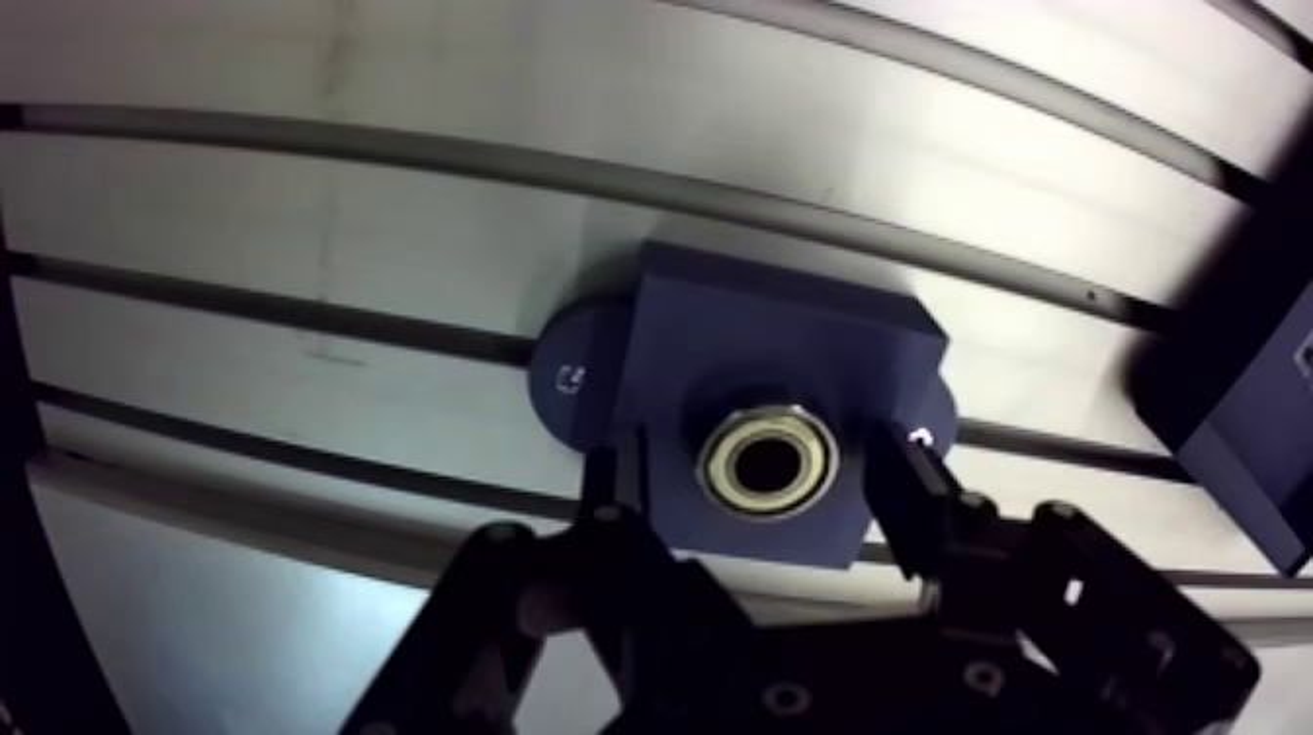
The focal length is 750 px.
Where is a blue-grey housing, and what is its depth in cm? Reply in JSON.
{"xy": [782, 362], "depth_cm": 17.0}
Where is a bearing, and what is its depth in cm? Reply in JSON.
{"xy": [768, 460], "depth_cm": 17.5}
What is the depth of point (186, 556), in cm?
22.3
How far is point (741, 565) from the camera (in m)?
0.234
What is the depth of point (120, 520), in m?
0.217
